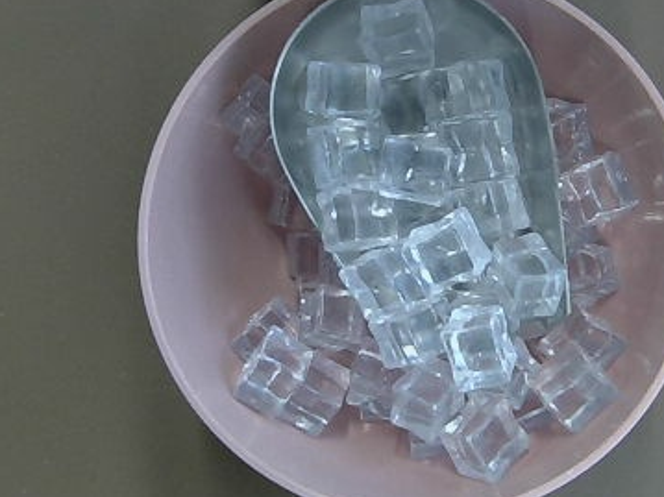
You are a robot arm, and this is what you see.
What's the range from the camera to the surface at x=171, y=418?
40.5 cm
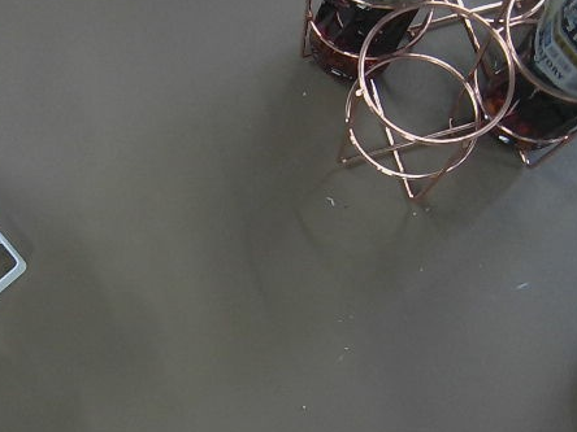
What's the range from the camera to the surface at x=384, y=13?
37.7 cm
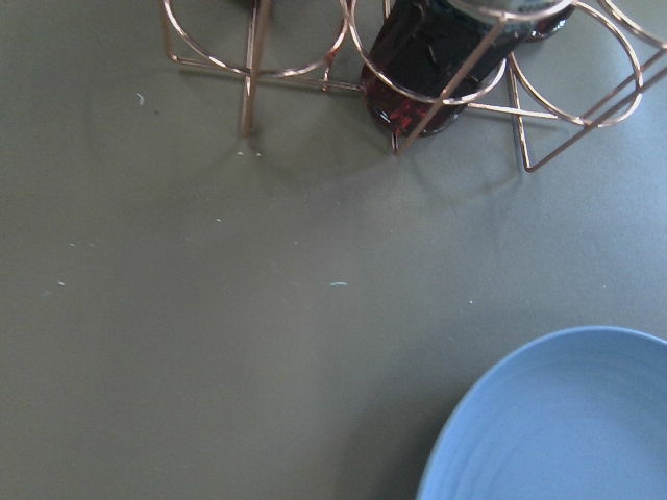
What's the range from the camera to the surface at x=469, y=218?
29.0 cm
